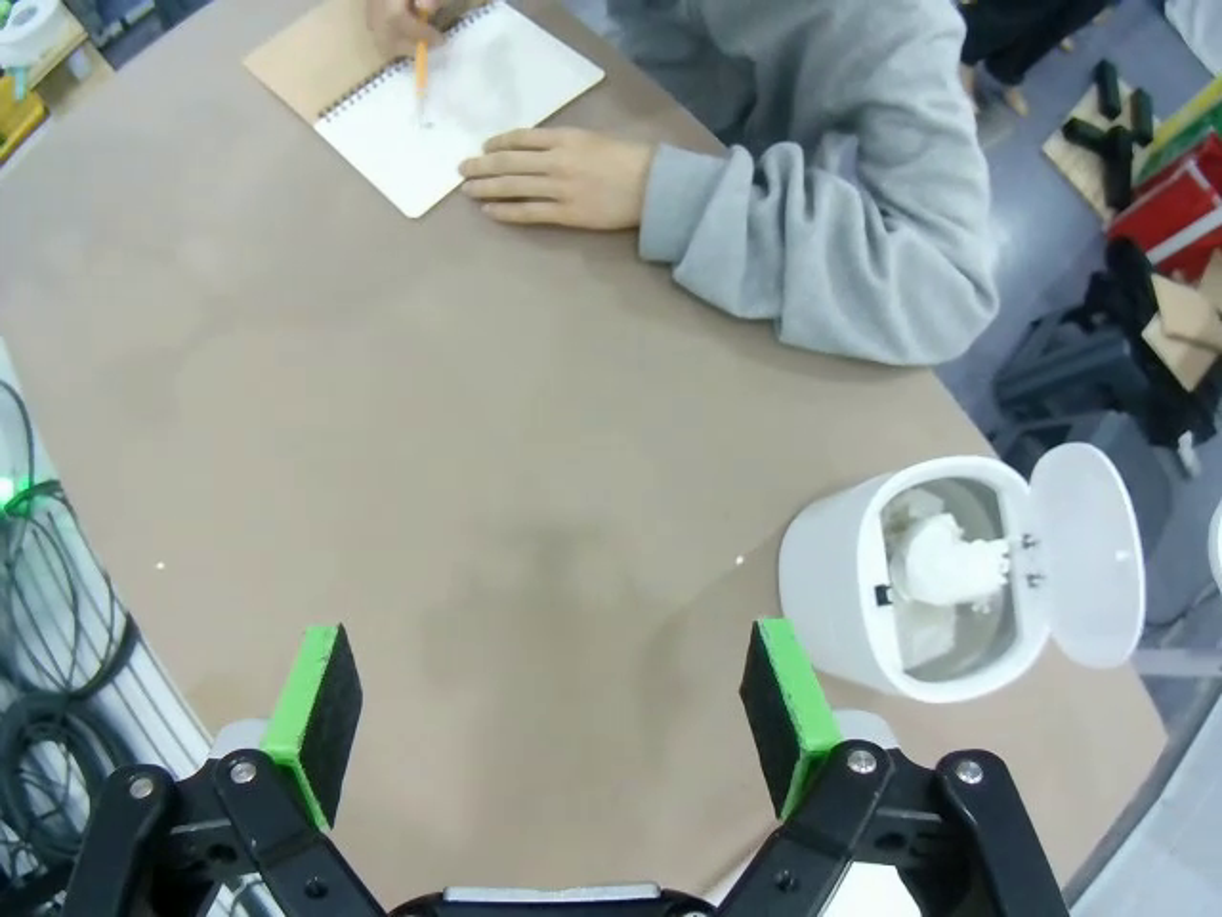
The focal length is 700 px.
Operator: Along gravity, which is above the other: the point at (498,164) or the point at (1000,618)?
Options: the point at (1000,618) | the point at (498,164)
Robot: the point at (1000,618)
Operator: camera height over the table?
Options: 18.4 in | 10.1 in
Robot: 18.4 in
